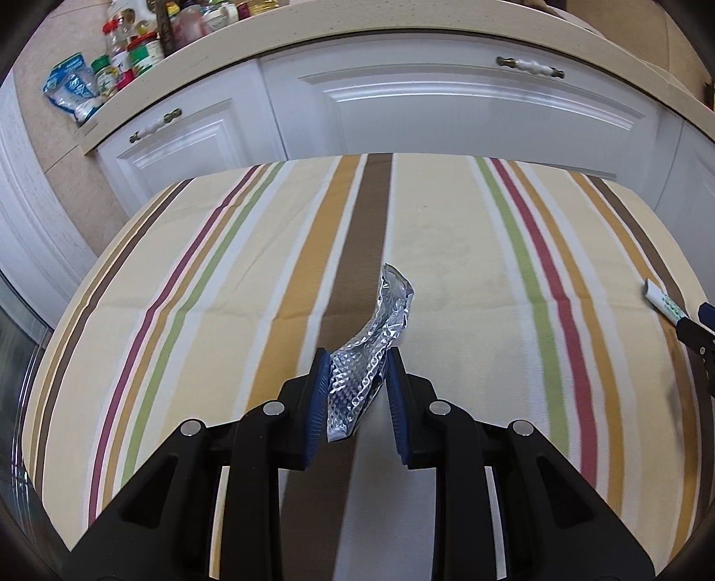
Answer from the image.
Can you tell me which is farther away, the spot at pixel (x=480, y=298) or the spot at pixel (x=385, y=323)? I think the spot at pixel (x=480, y=298).
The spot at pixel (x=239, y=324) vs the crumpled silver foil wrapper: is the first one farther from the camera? Yes
